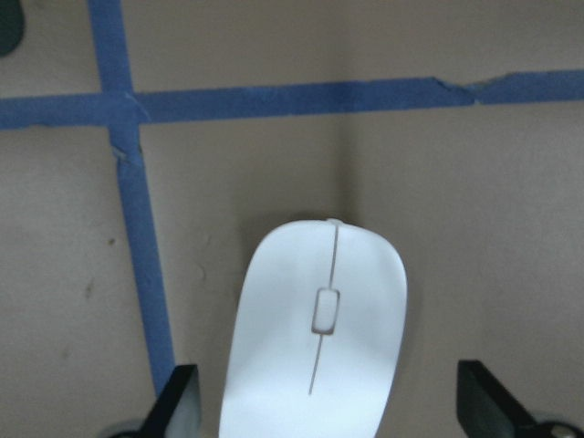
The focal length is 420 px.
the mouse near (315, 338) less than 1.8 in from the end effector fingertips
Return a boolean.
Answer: true
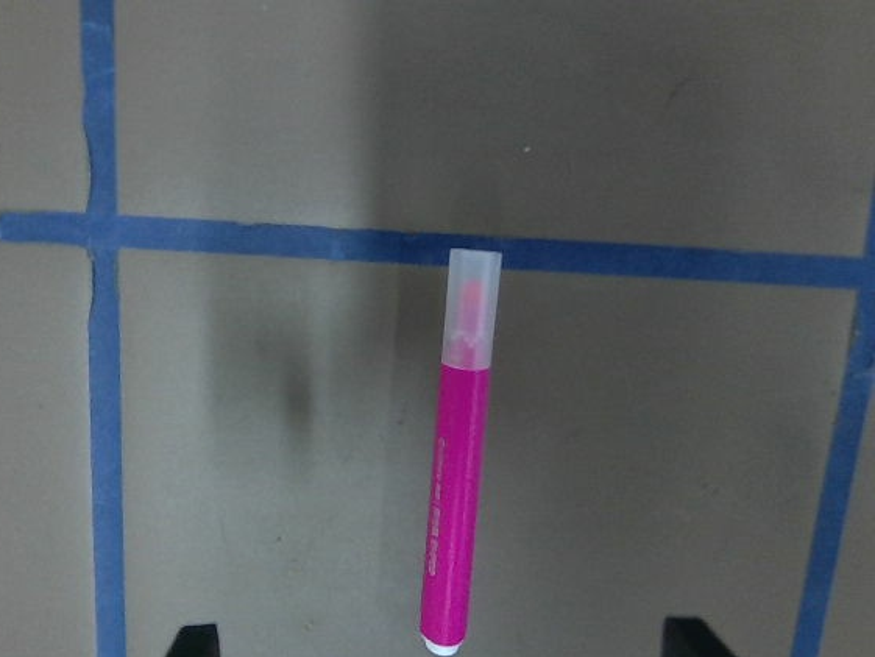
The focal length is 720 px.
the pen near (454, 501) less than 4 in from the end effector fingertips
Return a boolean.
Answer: true
